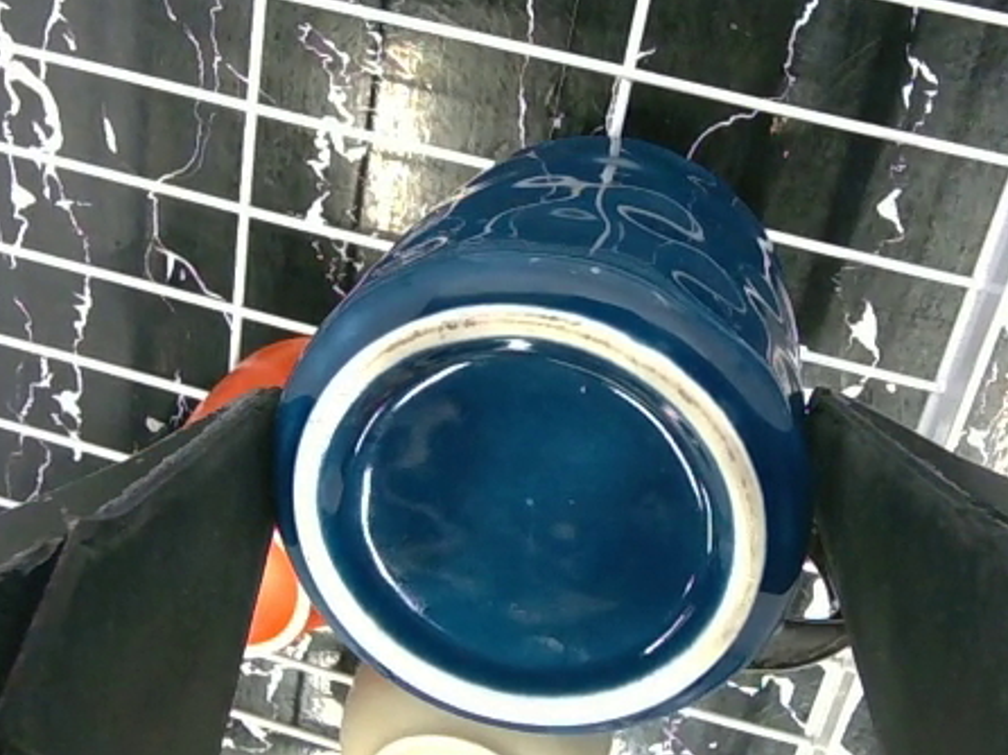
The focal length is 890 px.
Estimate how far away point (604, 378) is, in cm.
11.7
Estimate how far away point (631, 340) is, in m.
0.115
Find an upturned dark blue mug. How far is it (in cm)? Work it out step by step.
Position in the image: (536, 489)
Edges: (277, 463), (804, 415)
Size in pixels = √((804 - 277)² + (463 - 415)²) = 529 px
True size ≈ 7.7 cm
Distance = focal length · true size / size in pixels = 890 · 7.7 / 529 = 13.0 cm
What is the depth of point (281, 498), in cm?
13.2
